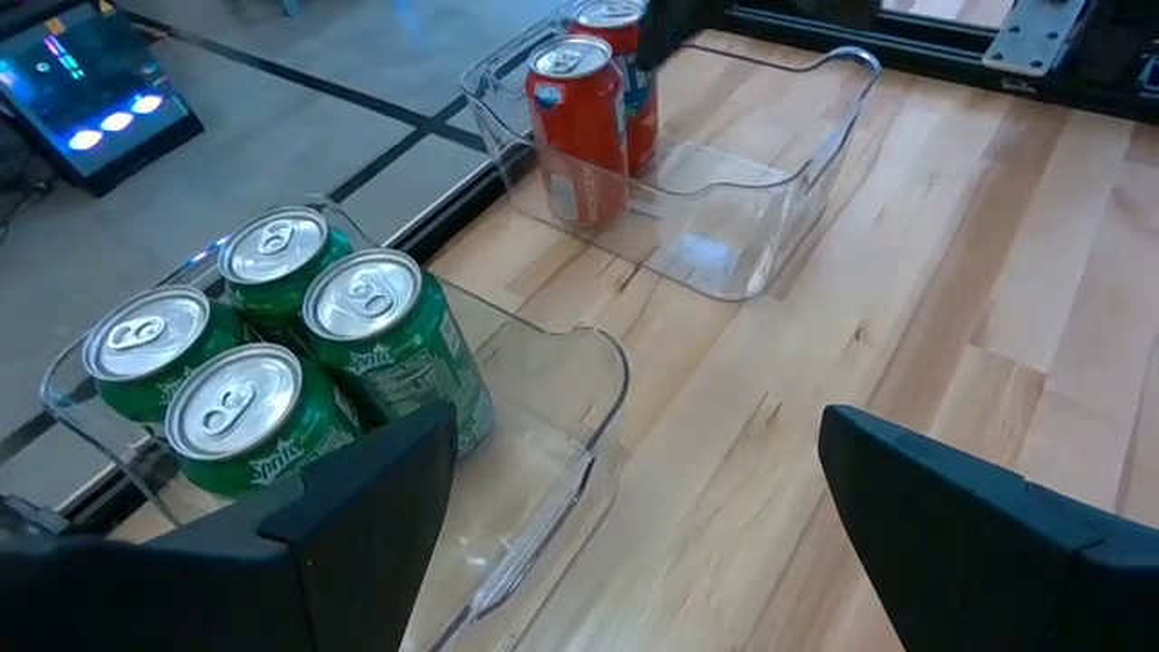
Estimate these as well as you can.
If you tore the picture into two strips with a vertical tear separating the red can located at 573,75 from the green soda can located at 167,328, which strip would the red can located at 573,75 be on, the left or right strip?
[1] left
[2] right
2

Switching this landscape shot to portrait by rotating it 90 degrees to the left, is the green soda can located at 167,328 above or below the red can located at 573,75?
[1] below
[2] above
1

